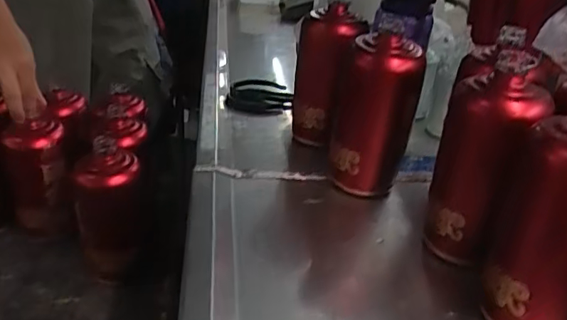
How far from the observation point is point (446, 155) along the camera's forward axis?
19.04 inches

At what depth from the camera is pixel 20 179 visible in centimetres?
70.8

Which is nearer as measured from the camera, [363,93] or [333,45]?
[363,93]

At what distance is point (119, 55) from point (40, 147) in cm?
40.3

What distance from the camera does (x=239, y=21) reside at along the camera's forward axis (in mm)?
1377

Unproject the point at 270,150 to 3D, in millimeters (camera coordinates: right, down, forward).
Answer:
(-17, -12, 695)

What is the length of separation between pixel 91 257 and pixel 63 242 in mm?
64

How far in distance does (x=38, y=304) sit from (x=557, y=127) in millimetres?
598

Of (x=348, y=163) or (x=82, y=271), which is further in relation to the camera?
(x=82, y=271)

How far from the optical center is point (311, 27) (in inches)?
24.91

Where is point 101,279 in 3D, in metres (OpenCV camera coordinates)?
(-0.228, 0.150, 0.668)

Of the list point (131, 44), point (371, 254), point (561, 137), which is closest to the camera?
point (561, 137)

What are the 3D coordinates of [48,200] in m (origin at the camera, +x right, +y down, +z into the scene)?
(-0.315, 0.054, 0.713)

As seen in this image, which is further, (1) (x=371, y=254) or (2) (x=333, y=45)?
(2) (x=333, y=45)

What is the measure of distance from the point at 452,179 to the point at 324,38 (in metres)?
0.257

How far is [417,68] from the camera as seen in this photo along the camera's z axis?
1.794 feet

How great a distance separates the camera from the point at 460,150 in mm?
468

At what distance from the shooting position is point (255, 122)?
29.90 inches

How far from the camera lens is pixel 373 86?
54.2cm

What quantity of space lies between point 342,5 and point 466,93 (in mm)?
235

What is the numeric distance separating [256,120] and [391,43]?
0.283 m

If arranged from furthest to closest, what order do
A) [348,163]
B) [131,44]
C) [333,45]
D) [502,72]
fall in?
1. [131,44]
2. [333,45]
3. [348,163]
4. [502,72]

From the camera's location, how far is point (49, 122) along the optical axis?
0.705 m
